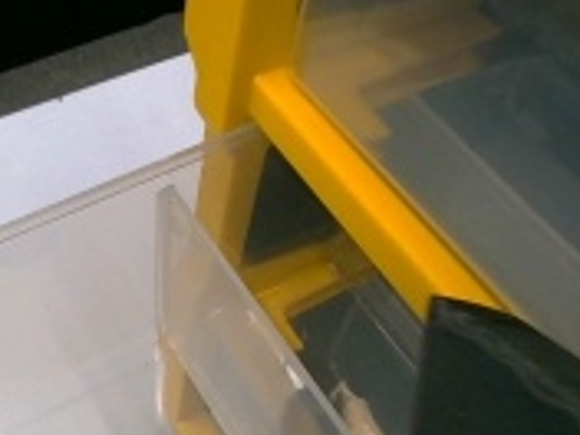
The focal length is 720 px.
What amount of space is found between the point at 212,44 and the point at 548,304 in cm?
9.2

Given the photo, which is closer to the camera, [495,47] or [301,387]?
[495,47]

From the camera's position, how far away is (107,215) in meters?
0.168

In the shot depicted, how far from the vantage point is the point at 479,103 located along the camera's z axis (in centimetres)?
13.0

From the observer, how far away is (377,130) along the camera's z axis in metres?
0.152

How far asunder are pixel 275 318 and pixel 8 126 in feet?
0.923

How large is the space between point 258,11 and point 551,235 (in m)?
0.075

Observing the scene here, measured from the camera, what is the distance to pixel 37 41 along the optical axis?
1.297 metres

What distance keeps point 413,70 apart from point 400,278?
4.0cm

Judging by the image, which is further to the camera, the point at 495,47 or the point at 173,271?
the point at 173,271

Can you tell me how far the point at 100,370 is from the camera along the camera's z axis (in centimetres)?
21.8

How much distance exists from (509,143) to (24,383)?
14.6 centimetres

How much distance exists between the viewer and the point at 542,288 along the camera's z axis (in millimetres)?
131

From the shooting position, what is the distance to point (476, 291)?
5.55 inches

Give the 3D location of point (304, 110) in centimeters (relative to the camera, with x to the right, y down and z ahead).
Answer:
(0.2, -2.4, 16.8)

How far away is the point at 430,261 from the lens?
0.145 m

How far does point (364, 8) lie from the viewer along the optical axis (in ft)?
0.476

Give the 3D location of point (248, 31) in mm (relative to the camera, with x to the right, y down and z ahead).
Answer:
(-10, -40, 163)

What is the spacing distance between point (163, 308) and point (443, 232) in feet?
0.300

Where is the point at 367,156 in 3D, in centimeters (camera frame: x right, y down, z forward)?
(1.5, -1.2, 15.7)

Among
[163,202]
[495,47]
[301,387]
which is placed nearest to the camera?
[495,47]

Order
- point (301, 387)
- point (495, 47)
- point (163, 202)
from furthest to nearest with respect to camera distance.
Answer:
point (163, 202)
point (301, 387)
point (495, 47)
